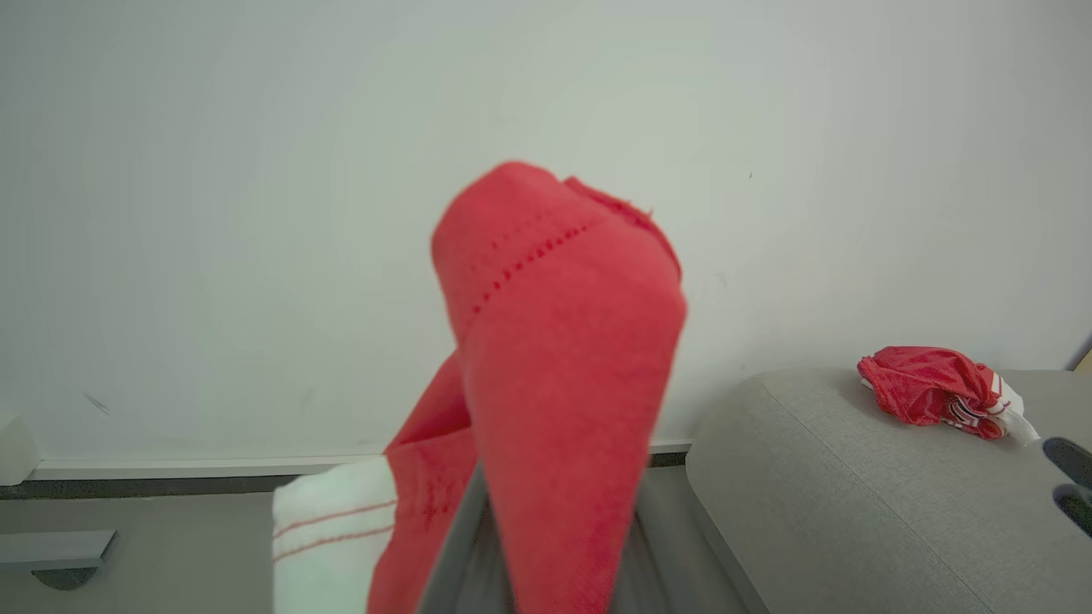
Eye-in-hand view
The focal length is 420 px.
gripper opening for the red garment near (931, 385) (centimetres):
10.2
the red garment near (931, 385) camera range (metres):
0.508
